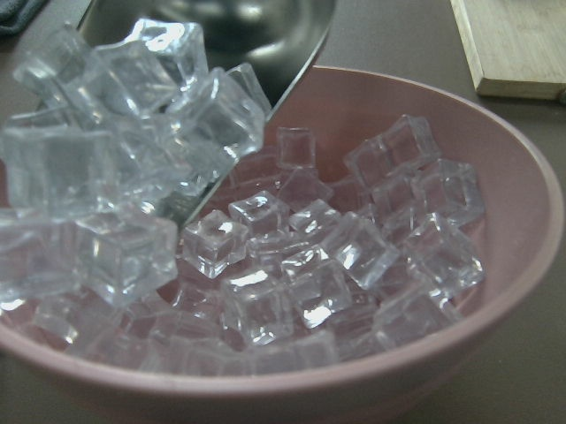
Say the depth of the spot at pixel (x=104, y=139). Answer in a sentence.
The distance from the camera to the spot at pixel (x=104, y=139) is 13.2 cm.
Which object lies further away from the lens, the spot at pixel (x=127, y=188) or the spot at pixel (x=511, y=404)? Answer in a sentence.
Between the spot at pixel (x=127, y=188) and the spot at pixel (x=511, y=404), the greater distance from the camera belongs to the spot at pixel (x=511, y=404).
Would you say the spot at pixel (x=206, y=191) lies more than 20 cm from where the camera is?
no
